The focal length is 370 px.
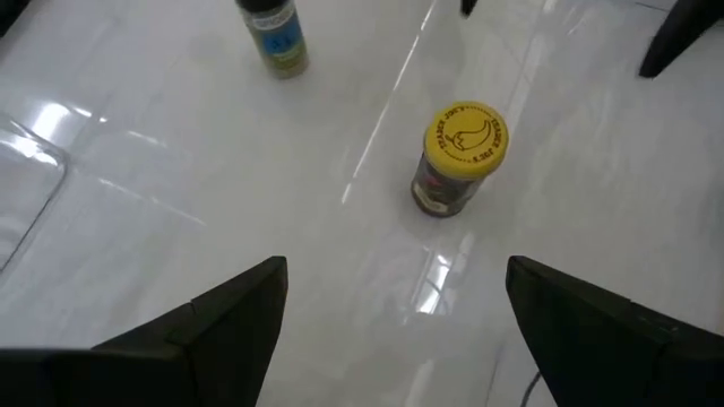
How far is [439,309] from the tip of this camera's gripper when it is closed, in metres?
0.20

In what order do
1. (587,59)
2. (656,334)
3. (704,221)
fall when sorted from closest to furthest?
(656,334) → (704,221) → (587,59)

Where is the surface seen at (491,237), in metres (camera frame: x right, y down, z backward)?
(0.107, 0.026, -0.311)

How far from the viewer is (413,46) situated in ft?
1.20

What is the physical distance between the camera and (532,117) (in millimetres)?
340

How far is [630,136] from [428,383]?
28.5 cm

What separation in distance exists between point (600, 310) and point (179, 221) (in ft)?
1.08

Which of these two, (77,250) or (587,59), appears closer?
(77,250)

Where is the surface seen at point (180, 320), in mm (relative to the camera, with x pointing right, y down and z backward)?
(-34, 21, -66)

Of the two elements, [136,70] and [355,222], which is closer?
[355,222]

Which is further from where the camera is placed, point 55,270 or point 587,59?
point 587,59

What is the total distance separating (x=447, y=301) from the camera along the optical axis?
0.30m

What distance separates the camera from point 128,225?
0.32 meters

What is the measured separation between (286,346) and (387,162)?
0.18m

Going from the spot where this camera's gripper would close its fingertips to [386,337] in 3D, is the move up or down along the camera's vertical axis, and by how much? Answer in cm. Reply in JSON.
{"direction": "down", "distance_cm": 8.5}

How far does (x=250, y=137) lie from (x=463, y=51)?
22.4 centimetres

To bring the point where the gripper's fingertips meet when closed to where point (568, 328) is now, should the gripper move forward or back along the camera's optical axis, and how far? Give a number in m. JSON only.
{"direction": "back", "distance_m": 0.031}

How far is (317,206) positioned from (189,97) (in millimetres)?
171

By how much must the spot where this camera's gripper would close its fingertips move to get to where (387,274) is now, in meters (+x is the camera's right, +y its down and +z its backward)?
(0.009, 0.037, -0.196)

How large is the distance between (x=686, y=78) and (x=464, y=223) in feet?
0.86

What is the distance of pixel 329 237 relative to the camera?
0.32 metres

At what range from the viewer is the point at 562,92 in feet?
1.14

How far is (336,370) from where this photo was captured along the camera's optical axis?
0.29 meters

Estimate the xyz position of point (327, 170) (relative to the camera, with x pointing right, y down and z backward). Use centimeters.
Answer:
(-3.4, -3.3, -33.1)

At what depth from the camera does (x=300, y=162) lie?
1.096 feet

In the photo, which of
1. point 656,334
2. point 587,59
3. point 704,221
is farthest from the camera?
point 587,59

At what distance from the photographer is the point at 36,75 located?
367mm
